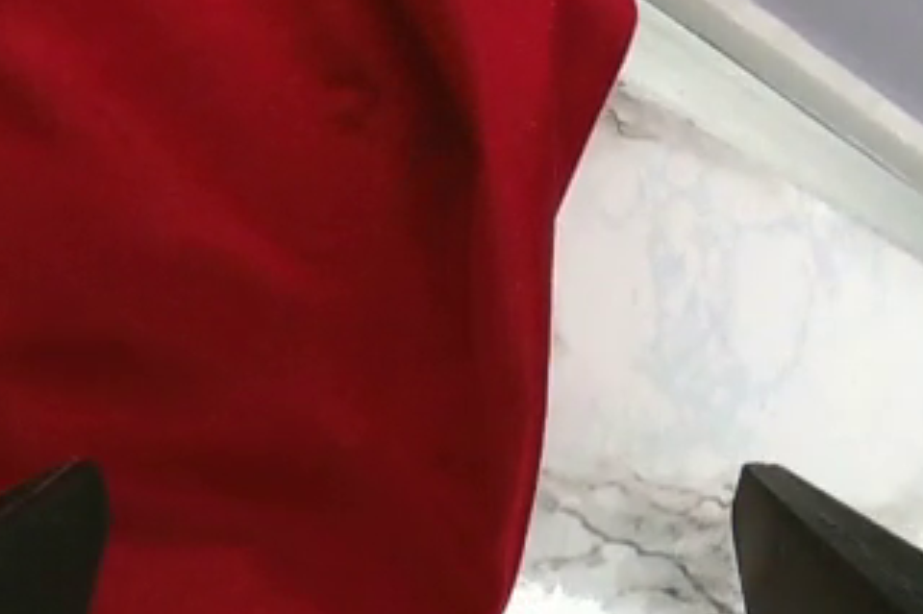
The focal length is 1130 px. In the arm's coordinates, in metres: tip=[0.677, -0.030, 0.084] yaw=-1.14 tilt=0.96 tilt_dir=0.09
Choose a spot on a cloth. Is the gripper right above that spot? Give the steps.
Cloth: pixel (15, 116)
Where the gripper would land: (301, 466)
Offset right in the image ~ -0.046 m
Offset up in the image ~ 0.056 m
Image right, in the arm's axes = (cos(yaw), sin(yaw)) = (cos(-1.14), sin(-1.14)) = (0.418, -0.909)
Image up, in the arm's axes = (-sin(yaw), cos(yaw)) = (0.909, 0.418)
Move = offset right * image right + offset up * image up = -0.046 * (0.418, -0.909) + 0.056 * (0.909, 0.418) = (0.032, 0.065) m
Goal = tip + move = (0.677, -0.030) + (0.032, 0.065) = (0.709, 0.035) m
Distance to move = sqrt(0.032**2 + 0.065**2) = 0.072 m
Lined up (within 0.02 m)? 0.072 >= 0.02, so no
